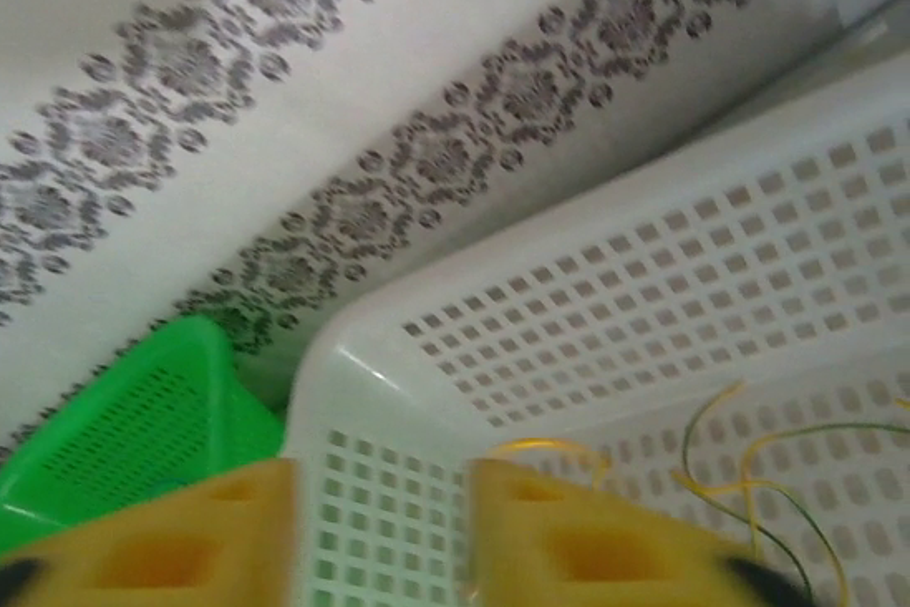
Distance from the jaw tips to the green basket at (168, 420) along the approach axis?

280 mm

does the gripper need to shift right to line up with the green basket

no

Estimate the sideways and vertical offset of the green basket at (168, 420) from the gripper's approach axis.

left 144 mm / down 228 mm

